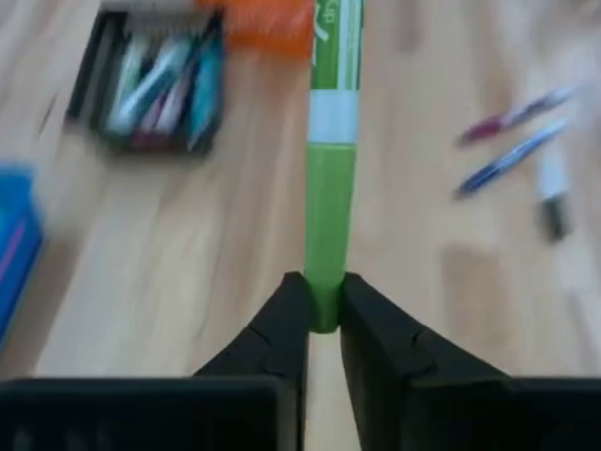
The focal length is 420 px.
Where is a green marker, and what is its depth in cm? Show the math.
Position in the image: (326, 133)
Edges: (306, 157), (354, 159)
Span in the image = sqrt((354 - 306)^2 + (159 - 157)^2) = 48 px
True span: about 1.0 cm
Distance from the camera = focal length * true span / span in the image = 420 * 1.0 / 48 = 8.8 cm
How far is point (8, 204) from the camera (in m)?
0.28
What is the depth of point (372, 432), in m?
0.07
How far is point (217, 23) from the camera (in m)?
0.38
